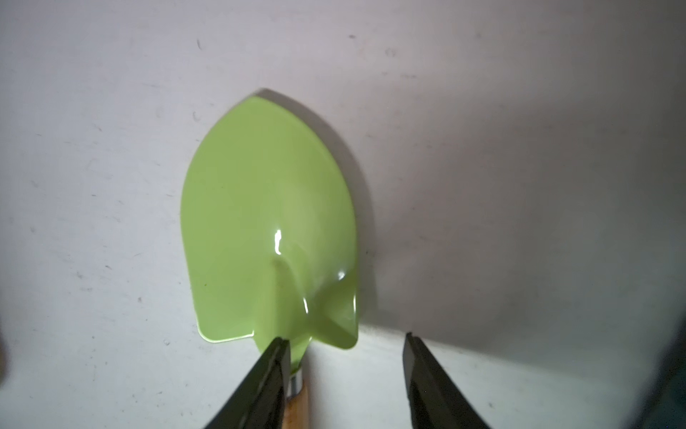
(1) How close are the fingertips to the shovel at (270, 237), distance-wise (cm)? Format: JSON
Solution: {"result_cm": 5.1}
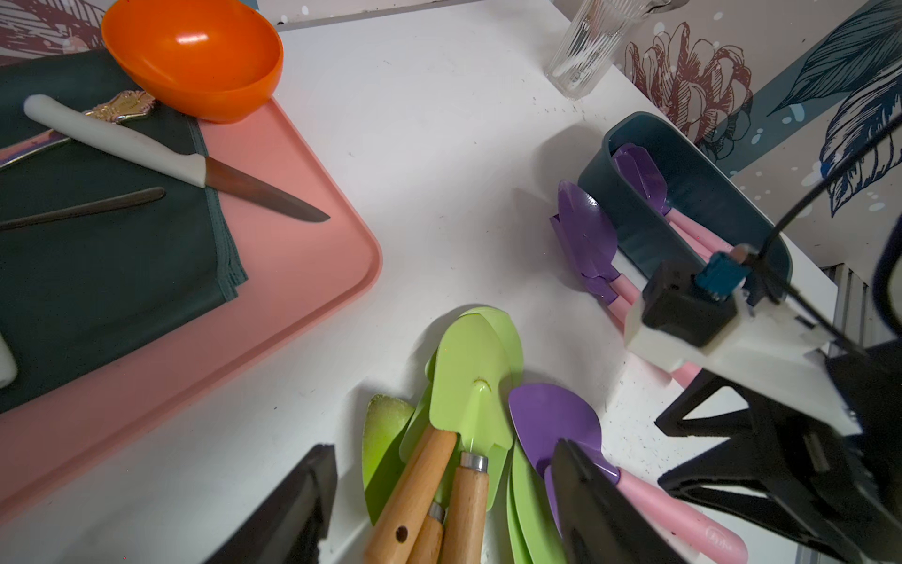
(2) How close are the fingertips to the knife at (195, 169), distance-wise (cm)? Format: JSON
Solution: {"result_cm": 27.2}
